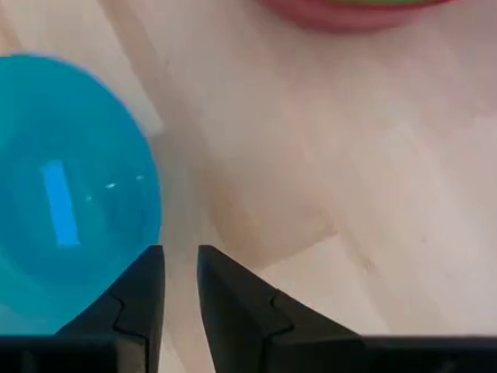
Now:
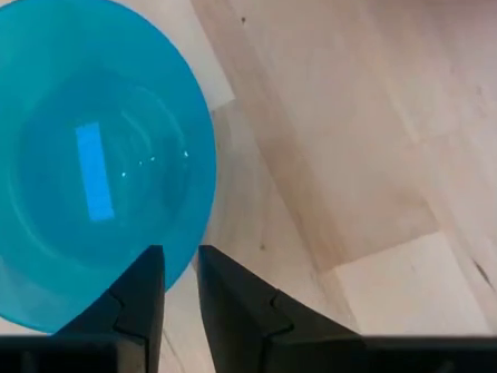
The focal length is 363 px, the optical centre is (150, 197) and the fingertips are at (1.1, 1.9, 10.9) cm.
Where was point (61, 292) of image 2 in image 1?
[29, 313]
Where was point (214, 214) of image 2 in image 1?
[161, 232]
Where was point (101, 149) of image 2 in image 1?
[66, 183]
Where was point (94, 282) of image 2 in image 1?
[59, 302]
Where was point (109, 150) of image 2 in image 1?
[73, 183]
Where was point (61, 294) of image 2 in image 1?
[29, 315]
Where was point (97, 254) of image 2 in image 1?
[64, 276]
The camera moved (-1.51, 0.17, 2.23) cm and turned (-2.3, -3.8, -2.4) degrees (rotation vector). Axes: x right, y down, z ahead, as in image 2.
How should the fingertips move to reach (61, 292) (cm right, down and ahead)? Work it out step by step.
Same point in image 1: (29, 313)
Lens distortion: too large to triangulate
Estimated depth ~ 15.5 cm
Right of the camera = (x - centre x) * depth / focal length = (61 - 150) * 15.5 / 363 = -3.8 cm
Down from the camera = (y - centre y) * depth / focal length = (292 - 197) * 15.5 / 363 = 4.1 cm
From the fingertips = (right, down, depth) - fingertips = (-3.8, 4.1, 15.5) - (1.1, 1.9, 10.9) = (-4.9, 2.2, 4.6) cm
Between the fingers? no
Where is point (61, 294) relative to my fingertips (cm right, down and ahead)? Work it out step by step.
Same point in image 1: (29, 315)
Lens distortion: too large to triangulate
Estimated depth ~ 15.4 cm
Right of the camera = (x - centre x) * depth / focal length = (61 - 150) * 15.4 / 363 = -3.8 cm
Down from the camera = (y - centre y) * depth / focal length = (294 - 197) * 15.4 / 363 = 4.1 cm
From the fingertips = (right, down, depth) - fingertips = (-3.8, 4.1, 15.4) - (1.1, 1.9, 10.9) = (-4.9, 2.2, 4.5) cm
Between the fingers? no
